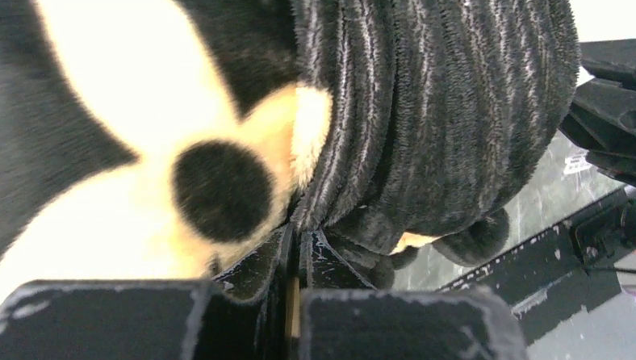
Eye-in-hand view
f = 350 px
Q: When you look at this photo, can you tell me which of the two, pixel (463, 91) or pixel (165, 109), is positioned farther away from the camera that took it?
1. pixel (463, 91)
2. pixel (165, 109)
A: 1
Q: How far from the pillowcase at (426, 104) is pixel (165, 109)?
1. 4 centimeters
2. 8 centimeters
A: 2
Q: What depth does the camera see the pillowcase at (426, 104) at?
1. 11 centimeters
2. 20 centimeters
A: 1
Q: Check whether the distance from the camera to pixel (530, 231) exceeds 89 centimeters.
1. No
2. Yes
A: 1
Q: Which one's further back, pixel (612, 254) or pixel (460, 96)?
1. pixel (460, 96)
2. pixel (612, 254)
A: 2
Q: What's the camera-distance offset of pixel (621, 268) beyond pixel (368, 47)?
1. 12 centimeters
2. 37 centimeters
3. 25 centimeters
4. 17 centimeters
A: 2
